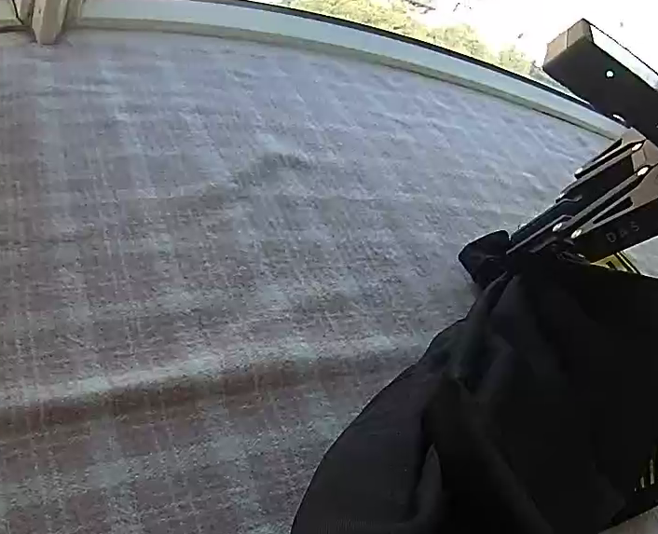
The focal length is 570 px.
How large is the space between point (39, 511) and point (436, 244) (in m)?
0.272

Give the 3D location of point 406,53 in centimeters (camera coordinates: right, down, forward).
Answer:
(7.7, -22.9, 57.3)

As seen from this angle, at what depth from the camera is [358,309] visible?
28.3 cm

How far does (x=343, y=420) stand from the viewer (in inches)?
9.10

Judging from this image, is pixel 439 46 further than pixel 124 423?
Yes

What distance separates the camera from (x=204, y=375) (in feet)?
0.717

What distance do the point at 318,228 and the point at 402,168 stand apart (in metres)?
0.120

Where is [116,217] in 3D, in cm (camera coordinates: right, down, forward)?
(-10.0, -2.7, 26.1)

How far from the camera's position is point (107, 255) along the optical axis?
0.243 meters

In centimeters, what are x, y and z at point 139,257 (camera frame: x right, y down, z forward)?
(-8.5, -0.7, 25.0)

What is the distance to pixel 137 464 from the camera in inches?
7.16

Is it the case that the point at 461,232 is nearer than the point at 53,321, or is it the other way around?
the point at 53,321

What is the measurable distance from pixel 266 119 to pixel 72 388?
241mm

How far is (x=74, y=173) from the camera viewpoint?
0.273m

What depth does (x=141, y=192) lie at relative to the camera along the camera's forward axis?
281 mm

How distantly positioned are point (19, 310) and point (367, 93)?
0.358 m

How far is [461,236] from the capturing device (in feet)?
1.237

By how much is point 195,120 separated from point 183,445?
0.726 ft

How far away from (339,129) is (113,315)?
0.243 metres

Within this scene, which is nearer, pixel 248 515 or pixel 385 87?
pixel 248 515

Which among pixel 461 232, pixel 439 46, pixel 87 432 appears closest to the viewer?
pixel 87 432

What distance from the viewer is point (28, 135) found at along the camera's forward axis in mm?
281

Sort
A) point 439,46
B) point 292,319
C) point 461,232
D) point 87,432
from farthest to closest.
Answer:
1. point 439,46
2. point 461,232
3. point 292,319
4. point 87,432
